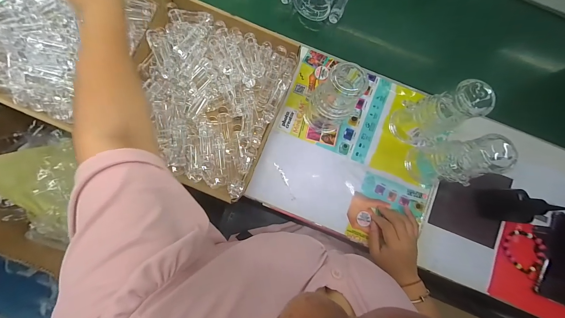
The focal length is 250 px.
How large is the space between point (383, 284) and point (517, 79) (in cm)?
71.2

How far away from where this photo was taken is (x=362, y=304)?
0.965ft

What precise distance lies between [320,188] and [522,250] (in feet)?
1.382

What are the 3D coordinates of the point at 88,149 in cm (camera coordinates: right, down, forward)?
(-21.5, -1.1, 27.7)

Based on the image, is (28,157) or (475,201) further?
(28,157)

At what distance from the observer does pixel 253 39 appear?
0.467 metres

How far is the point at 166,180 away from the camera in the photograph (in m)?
0.300

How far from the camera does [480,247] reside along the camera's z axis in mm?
496

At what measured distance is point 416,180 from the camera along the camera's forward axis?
49.7 centimetres

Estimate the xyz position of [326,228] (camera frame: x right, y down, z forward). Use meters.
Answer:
(0.086, 0.136, 0.483)

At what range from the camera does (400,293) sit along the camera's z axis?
35.6cm

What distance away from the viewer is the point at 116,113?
0.988ft

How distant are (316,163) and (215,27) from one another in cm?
32.1

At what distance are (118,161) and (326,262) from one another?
288 millimetres

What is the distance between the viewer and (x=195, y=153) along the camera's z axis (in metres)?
0.450

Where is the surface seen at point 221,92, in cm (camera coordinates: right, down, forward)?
(-11.2, -12.4, 46.2)

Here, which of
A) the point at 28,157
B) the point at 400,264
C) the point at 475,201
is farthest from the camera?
the point at 28,157

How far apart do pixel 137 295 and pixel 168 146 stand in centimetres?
29.8

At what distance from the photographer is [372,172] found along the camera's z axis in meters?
0.495

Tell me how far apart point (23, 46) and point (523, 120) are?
3.954 feet

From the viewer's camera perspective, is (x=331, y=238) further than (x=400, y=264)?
Yes

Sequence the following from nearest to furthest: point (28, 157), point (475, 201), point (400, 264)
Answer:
1. point (400, 264)
2. point (475, 201)
3. point (28, 157)

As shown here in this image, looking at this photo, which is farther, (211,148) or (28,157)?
(28,157)
